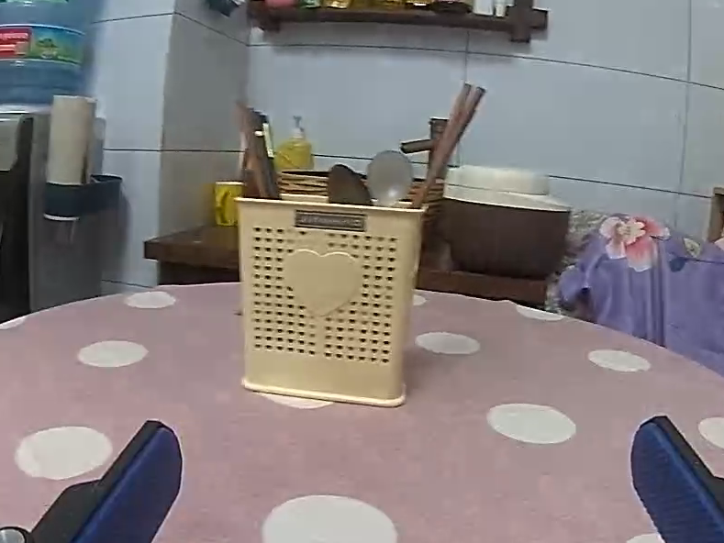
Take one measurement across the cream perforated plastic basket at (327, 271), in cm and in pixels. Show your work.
Real span ~ 13.0 cm
Edges: (244, 296), (410, 307)
Span in the image = sqrt((410 - 244)**2 + (307 - 296)**2) = 166 px
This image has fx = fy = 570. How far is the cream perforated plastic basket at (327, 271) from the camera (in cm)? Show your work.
Distance = focal length * real span / span in the image = 570 * 13.0 / 166 = 44.6 cm
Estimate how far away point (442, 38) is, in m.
1.379
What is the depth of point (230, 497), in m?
0.291
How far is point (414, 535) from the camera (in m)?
0.274
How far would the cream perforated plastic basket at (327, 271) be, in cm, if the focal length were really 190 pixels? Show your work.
Distance = focal length * real span / span in the image = 190 * 13.0 / 166 = 14.9 cm
